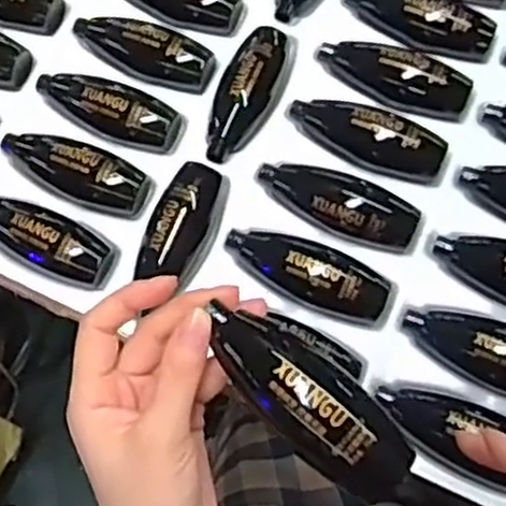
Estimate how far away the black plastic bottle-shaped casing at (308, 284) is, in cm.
46.4
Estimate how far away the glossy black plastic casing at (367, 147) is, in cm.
49.1
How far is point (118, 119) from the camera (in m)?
0.50
